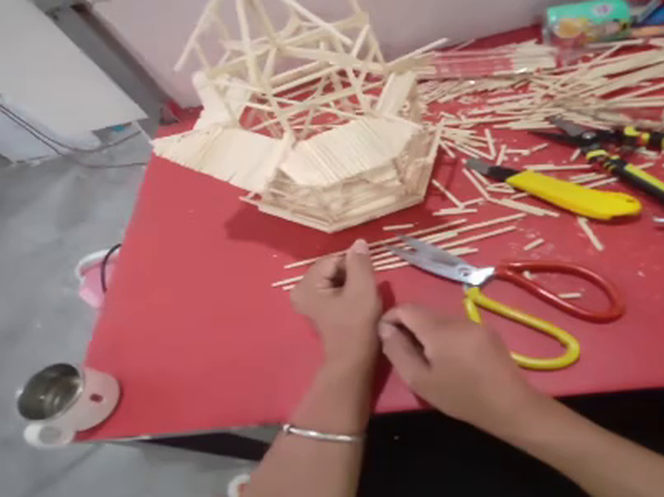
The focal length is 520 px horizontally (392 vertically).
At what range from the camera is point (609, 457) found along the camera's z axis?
328mm

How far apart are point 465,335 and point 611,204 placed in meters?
0.230

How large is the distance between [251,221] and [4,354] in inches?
51.49

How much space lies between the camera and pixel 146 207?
64.6 centimetres

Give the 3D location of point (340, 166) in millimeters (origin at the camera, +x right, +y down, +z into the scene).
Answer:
(7, -89, 414)

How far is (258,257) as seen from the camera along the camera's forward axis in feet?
1.909

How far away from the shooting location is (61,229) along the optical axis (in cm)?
191.5

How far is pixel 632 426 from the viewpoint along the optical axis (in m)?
0.575

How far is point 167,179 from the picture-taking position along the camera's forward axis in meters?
0.663

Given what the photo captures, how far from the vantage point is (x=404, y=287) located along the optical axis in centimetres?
48.3

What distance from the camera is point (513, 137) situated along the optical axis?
566 millimetres

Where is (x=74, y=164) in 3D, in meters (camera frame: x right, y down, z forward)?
(-1.185, -0.525, 2.365)

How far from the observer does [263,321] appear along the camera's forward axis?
0.542 metres

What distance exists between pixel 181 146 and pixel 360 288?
0.795 ft

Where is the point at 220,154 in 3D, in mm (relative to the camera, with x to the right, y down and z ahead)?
(-101, -115, 467)

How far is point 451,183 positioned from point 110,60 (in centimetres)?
51.5
